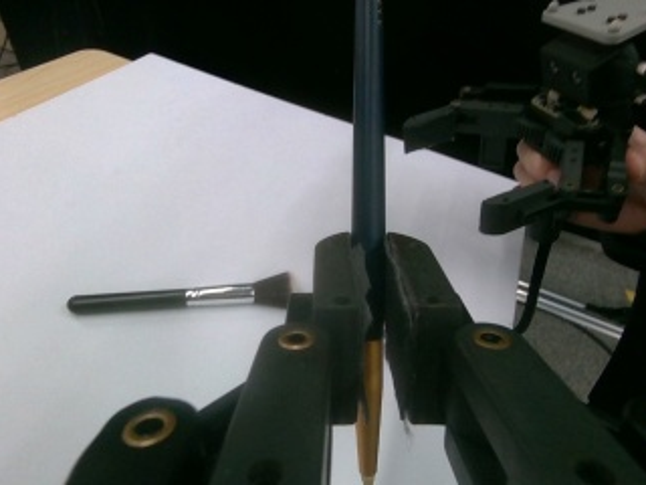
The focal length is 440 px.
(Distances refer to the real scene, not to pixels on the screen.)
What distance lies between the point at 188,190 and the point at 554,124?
0.290m

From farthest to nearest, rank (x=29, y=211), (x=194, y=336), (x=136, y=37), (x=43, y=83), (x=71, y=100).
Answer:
1. (x=136, y=37)
2. (x=43, y=83)
3. (x=71, y=100)
4. (x=29, y=211)
5. (x=194, y=336)

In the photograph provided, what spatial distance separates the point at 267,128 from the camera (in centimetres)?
48.3

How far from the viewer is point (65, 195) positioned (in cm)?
36.2

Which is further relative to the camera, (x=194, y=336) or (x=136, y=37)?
(x=136, y=37)

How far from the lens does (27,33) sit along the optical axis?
1.205 m

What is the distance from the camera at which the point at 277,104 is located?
0.525 m

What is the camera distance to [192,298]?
0.980 feet

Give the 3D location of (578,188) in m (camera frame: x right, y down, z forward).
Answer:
(0.134, -0.028, 0.227)

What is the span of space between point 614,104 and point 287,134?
31.2 centimetres

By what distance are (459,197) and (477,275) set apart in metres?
0.107

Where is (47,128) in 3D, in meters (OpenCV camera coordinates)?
(-0.265, -0.110, 0.421)

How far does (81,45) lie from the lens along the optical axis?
1.350m

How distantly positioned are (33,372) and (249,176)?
235 millimetres

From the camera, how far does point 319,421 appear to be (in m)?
0.053

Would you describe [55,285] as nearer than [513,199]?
No

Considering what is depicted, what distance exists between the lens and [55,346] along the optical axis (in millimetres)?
267

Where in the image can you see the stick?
(366, 130)
